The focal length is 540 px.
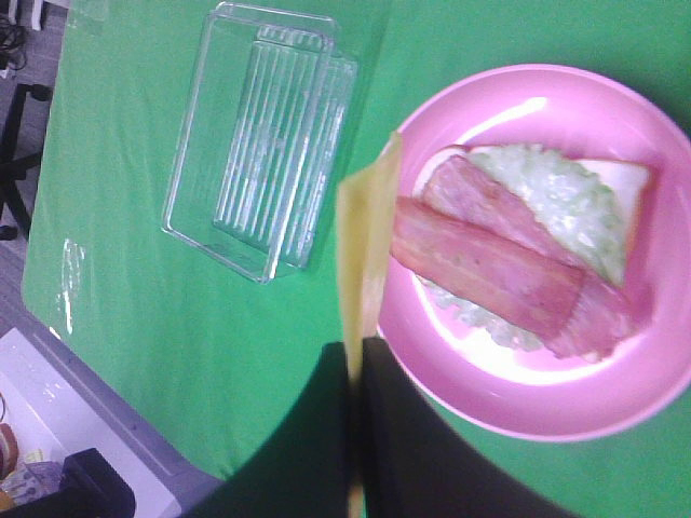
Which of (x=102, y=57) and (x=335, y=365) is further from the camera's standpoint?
(x=102, y=57)

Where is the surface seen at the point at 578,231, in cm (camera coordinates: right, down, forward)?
(12.2, -0.5, 28.5)

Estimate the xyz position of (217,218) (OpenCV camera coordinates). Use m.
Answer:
(-0.113, -0.019, 0.478)

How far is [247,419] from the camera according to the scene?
458 mm

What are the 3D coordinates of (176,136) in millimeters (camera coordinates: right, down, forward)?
(-161, -99, 515)

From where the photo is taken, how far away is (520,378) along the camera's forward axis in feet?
1.054

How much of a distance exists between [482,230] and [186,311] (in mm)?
309

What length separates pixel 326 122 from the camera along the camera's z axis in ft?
1.348

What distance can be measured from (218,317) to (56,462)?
84.0 centimetres

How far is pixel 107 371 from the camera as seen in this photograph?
579 mm

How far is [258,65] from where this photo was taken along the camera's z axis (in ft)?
1.477

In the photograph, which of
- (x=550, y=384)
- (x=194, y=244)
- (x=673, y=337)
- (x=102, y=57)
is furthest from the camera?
(x=102, y=57)

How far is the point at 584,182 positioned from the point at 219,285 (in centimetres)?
31.5

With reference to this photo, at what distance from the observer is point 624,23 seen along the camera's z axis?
0.988 feet

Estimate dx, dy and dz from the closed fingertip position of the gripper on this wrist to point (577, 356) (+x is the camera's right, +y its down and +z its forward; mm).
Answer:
(121, 29, 164)

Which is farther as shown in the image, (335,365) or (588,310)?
(588,310)

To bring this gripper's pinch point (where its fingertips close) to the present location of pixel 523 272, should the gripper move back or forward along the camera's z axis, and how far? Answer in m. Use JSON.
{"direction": "forward", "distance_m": 0.175}

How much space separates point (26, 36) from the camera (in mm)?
1973

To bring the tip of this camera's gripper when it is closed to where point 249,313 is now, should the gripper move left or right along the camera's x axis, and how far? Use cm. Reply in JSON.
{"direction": "left", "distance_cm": 8.1}

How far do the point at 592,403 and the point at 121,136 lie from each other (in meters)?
0.495

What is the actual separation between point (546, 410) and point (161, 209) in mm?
388

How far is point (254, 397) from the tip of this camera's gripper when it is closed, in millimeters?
357

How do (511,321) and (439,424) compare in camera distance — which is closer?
(439,424)

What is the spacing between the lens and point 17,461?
47.08 inches

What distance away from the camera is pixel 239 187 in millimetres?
464

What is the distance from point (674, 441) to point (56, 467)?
3.650 ft

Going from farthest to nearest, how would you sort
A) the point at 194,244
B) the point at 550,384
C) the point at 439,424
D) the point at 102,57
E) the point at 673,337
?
the point at 102,57
the point at 194,244
the point at 550,384
the point at 673,337
the point at 439,424
